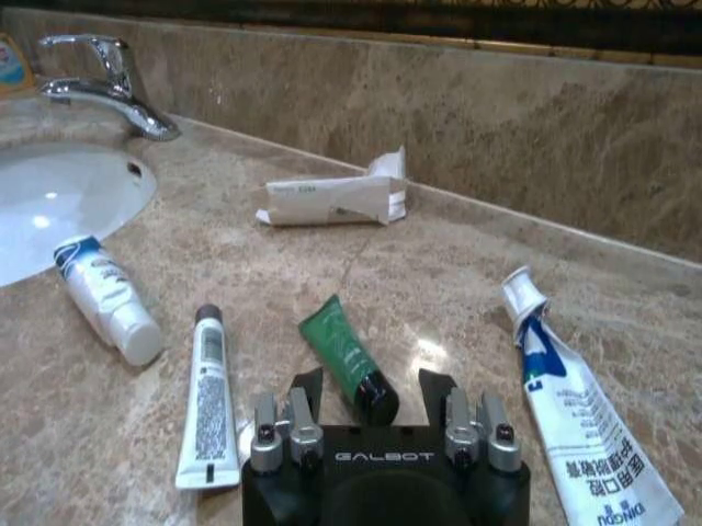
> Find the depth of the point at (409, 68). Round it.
Seen from the camera, the point at (409, 68) lies at a depth of 39 centimetres.
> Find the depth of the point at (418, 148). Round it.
Seen from the camera, the point at (418, 148) lies at a depth of 41 centimetres.
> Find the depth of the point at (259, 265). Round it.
Seen from the camera, the point at (259, 265) lies at a depth of 34 centimetres.
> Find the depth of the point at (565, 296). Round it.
Seen from the camera, the point at (565, 296) lies at a depth of 30 centimetres.
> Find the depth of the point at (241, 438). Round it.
Seen from the camera, the point at (241, 438) lies at a depth of 23 centimetres.
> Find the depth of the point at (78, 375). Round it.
Seen from the camera, the point at (78, 375) lies at a depth of 27 centimetres.
